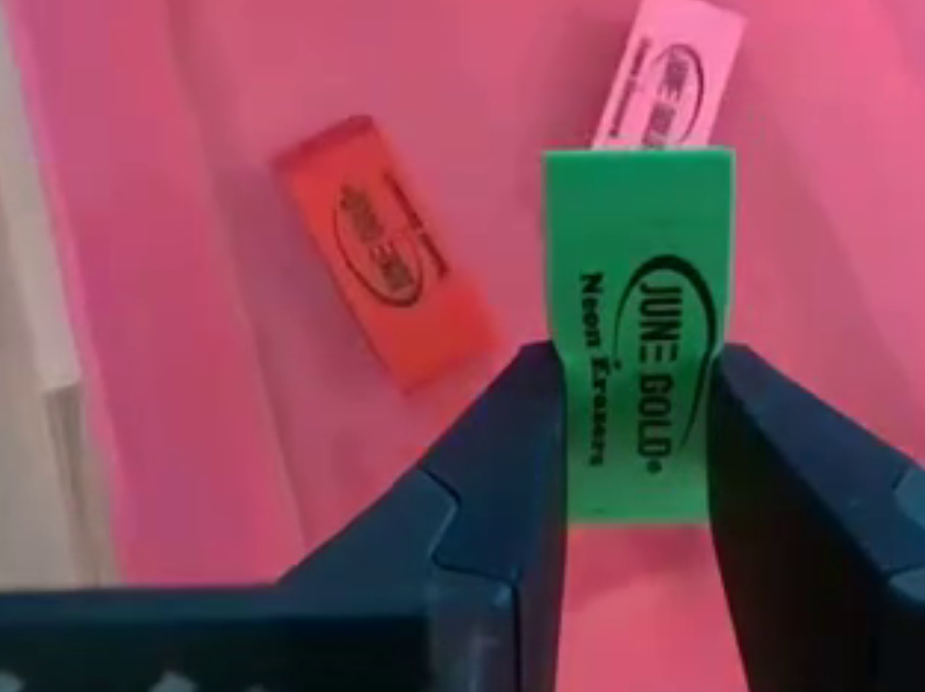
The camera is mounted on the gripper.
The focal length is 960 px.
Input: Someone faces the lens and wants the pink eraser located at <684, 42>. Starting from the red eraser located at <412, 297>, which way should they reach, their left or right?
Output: left
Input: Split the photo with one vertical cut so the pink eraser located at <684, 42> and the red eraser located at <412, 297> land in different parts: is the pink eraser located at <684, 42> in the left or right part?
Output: right
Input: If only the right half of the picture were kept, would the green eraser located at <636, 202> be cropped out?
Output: no
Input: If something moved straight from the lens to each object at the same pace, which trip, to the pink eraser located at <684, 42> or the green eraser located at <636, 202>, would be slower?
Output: the pink eraser
